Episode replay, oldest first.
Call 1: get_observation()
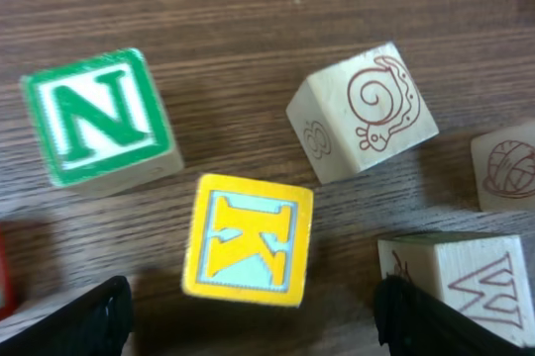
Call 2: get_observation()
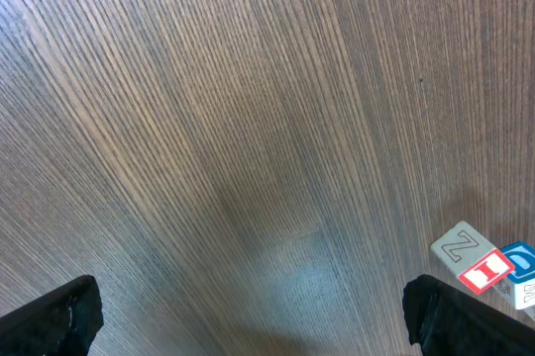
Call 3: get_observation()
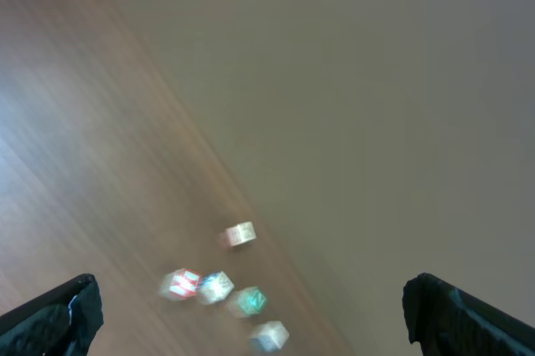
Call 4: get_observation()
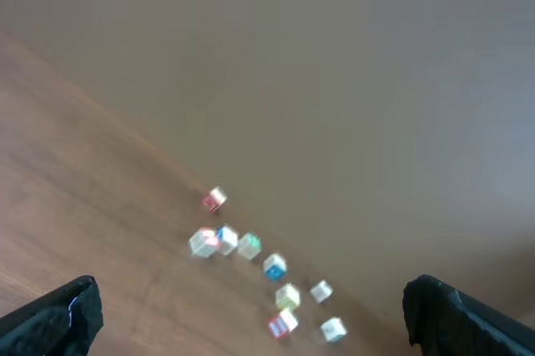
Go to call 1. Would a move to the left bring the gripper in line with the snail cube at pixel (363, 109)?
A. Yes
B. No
B

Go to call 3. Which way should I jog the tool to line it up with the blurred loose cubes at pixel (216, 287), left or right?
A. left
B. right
A

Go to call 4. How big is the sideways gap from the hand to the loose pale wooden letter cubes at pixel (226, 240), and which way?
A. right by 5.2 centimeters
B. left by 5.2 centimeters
B

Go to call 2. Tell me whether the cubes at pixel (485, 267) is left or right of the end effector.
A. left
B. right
B

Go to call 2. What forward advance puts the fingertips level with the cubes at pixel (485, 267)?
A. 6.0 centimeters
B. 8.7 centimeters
B

